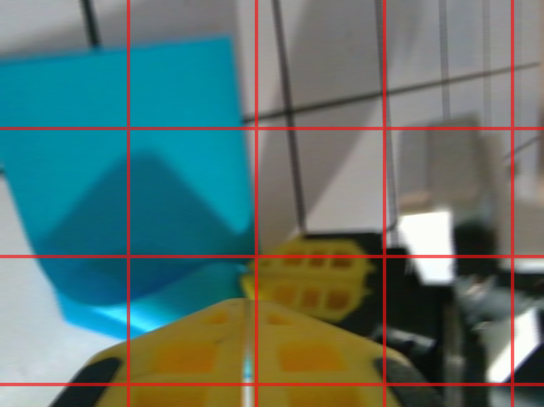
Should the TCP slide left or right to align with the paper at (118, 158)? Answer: left
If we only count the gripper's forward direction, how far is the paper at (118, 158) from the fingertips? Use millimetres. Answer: ~70 millimeters
